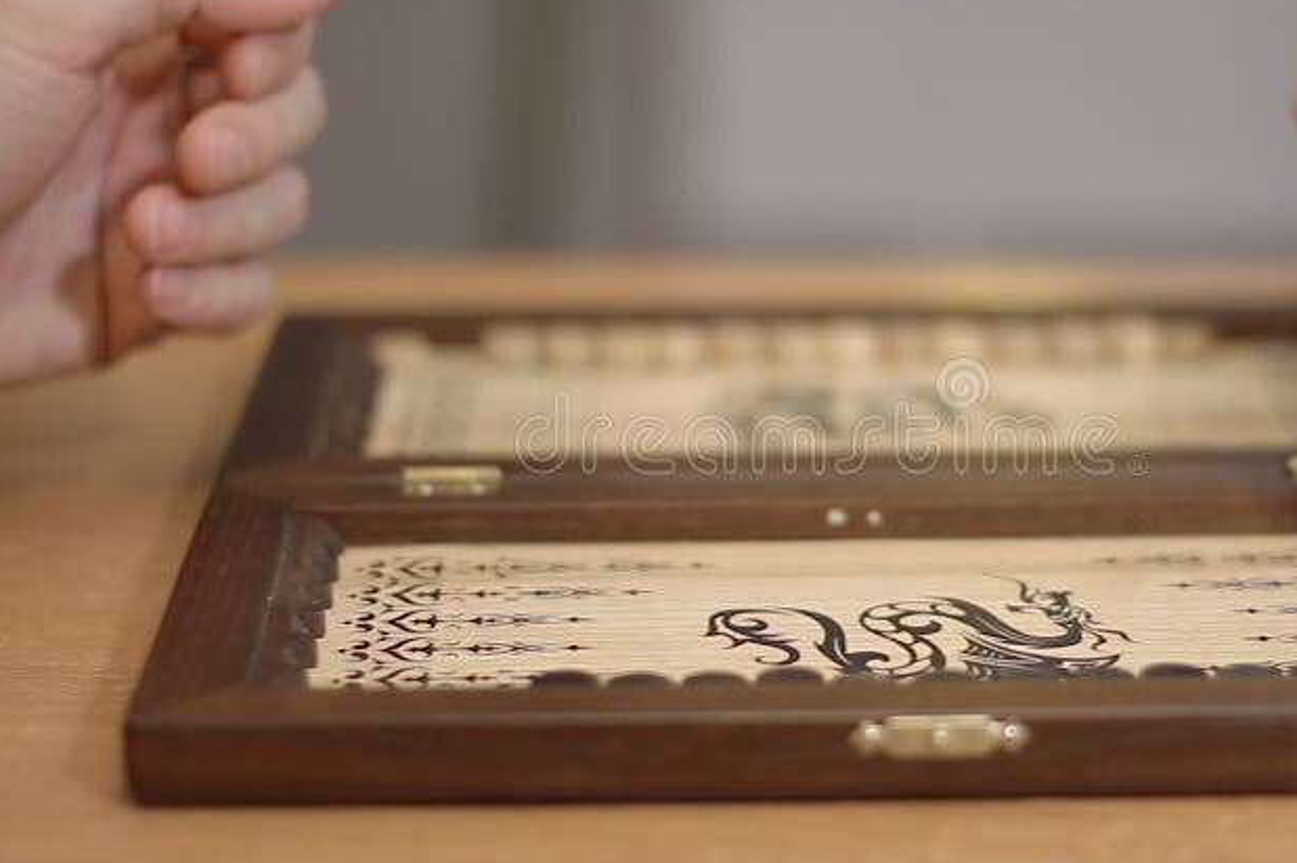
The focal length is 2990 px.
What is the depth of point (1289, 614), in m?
0.759
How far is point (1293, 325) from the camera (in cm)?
93.7
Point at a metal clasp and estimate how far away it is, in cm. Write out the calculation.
Position in the image: (939, 736)
Endpoints: (849, 738), (1029, 734)
Size in the image = sqrt((1029 - 849)^2 + (738 - 734)^2) = 180 px
True size ≈ 4.2 cm
Distance from the camera = focal length * true size / size in the image = 2990 * 4.2 / 180 = 69.8 cm
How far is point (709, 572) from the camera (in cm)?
78.0
